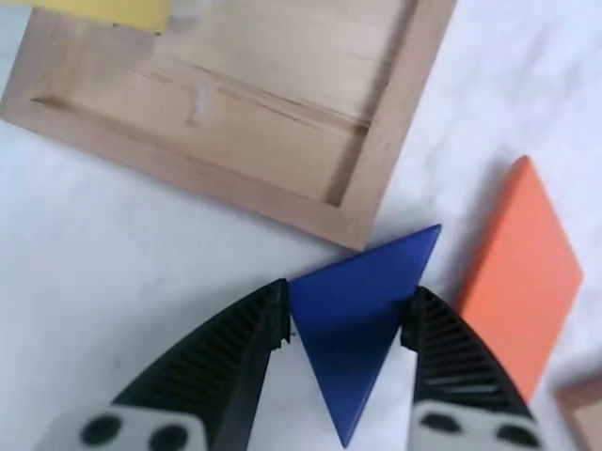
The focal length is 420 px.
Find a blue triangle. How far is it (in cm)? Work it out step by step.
Location: (362, 324)
Opposite edges: (289, 291), (394, 337)
Size in pixels = √((394 - 289)² + (337 - 291)²) = 115 px
Actual size ≈ 3.1 cm
Distance from the camera = focal length × actual size / size in pixels = 420 × 3.1 / 115 = 11.3 cm
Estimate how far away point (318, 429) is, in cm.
12.4
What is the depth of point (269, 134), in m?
0.118
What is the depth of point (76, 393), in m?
0.132
